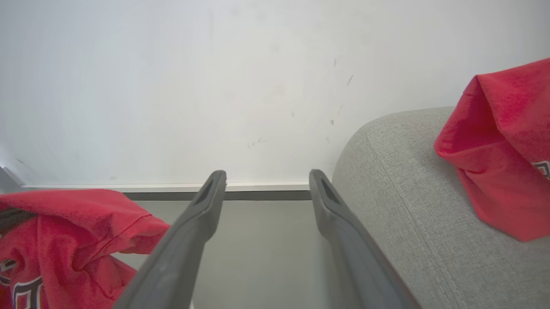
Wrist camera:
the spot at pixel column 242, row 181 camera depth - 60.7 centimetres
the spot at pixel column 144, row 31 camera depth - 39.8 centimetres
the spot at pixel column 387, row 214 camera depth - 20.6 centimetres
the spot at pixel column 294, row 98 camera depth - 45.4 centimetres
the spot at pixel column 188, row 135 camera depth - 53.0 centimetres
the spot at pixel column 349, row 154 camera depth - 32.0 centimetres
